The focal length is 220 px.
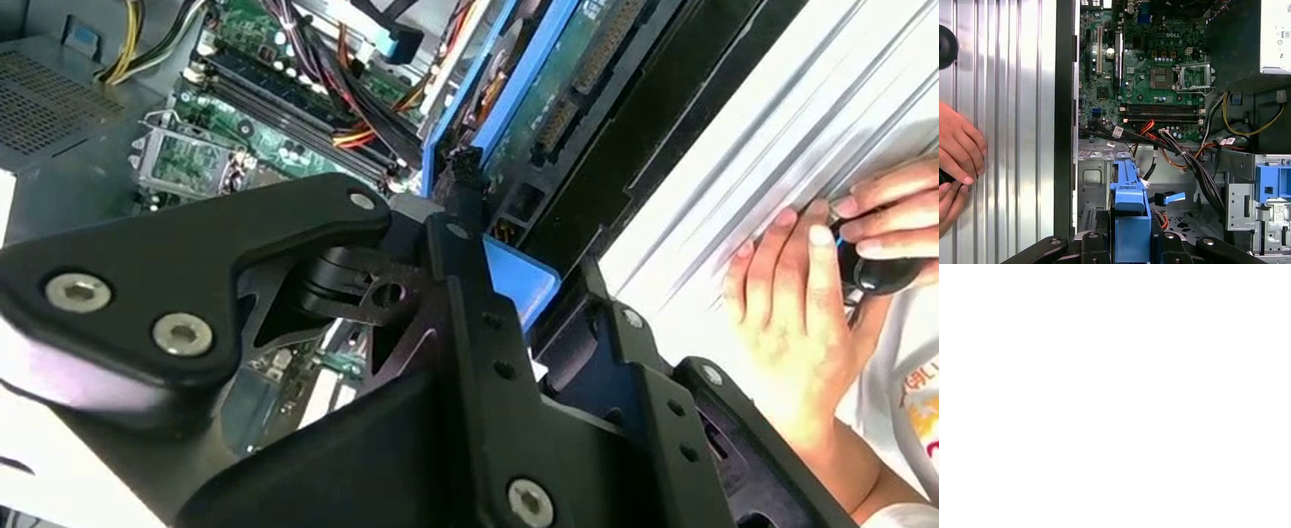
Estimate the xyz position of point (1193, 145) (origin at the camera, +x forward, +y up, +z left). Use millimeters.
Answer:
(427, -23, -156)

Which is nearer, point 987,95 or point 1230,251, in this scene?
point 1230,251

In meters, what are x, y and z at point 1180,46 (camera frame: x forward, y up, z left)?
(0.413, 0.167, -0.126)

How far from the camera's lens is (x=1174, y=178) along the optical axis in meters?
0.435

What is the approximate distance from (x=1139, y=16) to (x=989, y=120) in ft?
1.127

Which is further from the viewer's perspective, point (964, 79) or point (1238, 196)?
point (964, 79)

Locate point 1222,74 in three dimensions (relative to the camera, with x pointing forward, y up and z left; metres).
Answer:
(0.368, 0.102, -0.185)

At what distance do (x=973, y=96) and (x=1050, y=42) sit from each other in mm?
179

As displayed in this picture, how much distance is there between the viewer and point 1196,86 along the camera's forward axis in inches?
15.83

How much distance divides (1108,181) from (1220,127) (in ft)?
0.803

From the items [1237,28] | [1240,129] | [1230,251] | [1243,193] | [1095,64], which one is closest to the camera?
[1230,251]

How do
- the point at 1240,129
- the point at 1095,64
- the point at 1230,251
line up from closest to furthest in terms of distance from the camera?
the point at 1230,251 → the point at 1095,64 → the point at 1240,129

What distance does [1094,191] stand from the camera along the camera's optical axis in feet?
1.389

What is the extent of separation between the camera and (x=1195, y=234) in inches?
13.77

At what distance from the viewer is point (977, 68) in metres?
0.413

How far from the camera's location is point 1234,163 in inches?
12.58

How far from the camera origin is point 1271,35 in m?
0.284

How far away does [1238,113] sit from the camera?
43.2cm

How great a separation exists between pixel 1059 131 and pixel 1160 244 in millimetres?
180

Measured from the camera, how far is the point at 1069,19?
24.8 cm

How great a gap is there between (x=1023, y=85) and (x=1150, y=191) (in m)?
0.322

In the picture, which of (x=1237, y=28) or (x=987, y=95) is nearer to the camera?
(x=1237, y=28)

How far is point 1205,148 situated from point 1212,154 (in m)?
0.021
